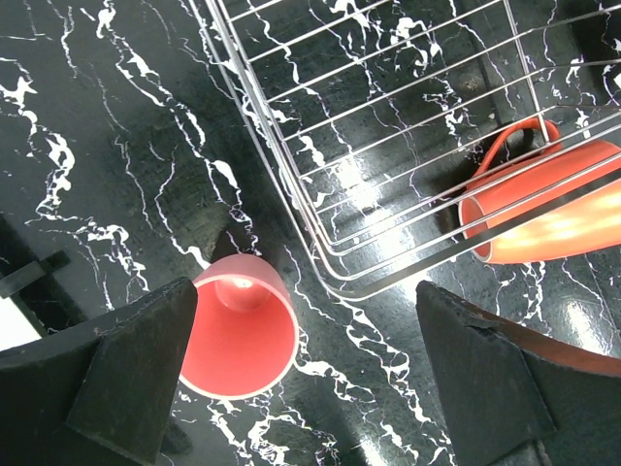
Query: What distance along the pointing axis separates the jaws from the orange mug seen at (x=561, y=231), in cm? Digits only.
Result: 9.3
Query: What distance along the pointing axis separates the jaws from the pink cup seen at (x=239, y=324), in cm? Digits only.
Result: 5.8
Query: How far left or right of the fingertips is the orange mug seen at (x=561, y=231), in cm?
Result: right by 17.7
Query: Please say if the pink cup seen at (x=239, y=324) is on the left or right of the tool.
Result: left
